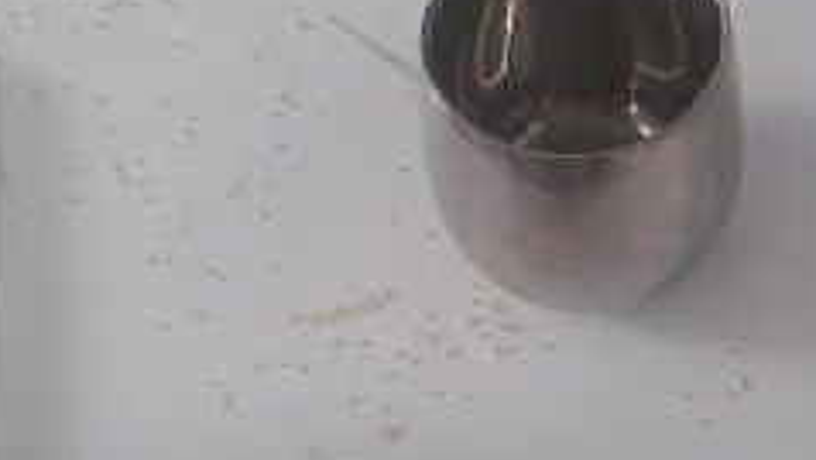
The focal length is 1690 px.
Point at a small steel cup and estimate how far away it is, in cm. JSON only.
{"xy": [577, 36], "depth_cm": 40.5}
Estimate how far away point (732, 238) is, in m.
0.425
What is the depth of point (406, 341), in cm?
41.7
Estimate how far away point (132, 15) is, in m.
0.477
